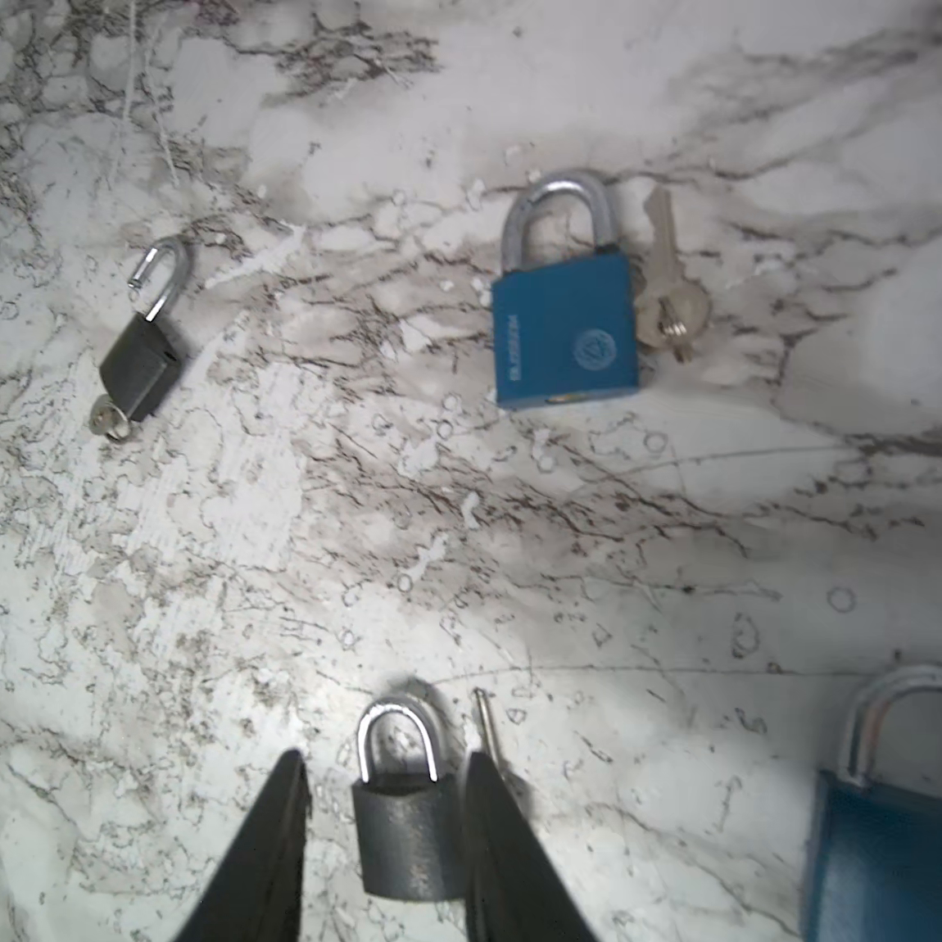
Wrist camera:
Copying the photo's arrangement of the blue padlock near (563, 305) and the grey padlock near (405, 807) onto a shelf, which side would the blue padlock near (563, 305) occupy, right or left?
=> right
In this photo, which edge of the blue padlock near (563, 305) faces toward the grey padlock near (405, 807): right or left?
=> left
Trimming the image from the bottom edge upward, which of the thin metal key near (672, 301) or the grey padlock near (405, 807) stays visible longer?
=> the thin metal key
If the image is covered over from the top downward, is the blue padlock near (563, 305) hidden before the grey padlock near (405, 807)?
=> yes
